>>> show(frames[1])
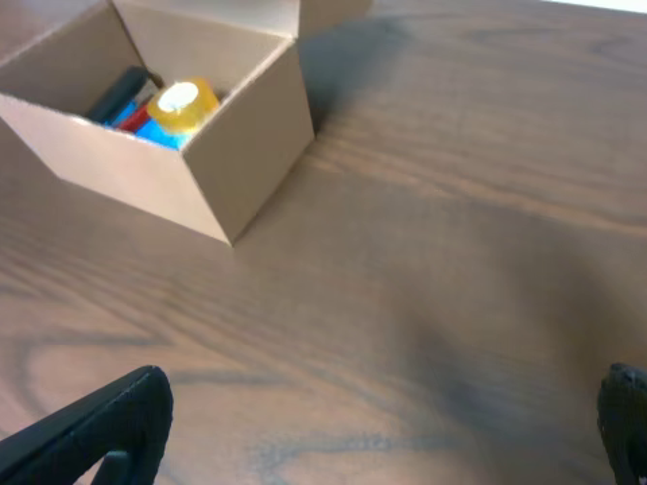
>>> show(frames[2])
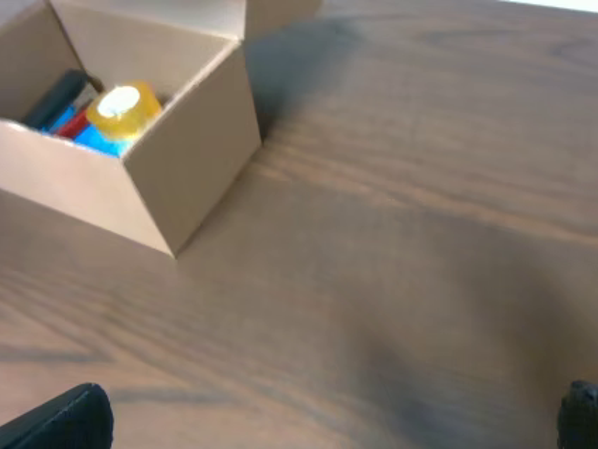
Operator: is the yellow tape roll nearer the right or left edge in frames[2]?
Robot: Left.
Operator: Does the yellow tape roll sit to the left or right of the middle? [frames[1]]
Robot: Left.
